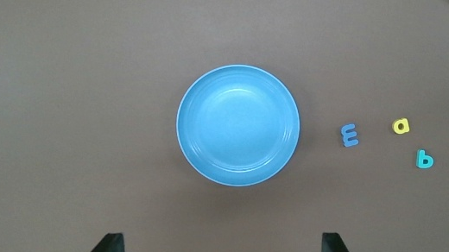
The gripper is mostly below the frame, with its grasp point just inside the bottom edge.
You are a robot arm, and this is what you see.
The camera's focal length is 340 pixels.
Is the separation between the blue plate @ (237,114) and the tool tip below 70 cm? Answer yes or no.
yes

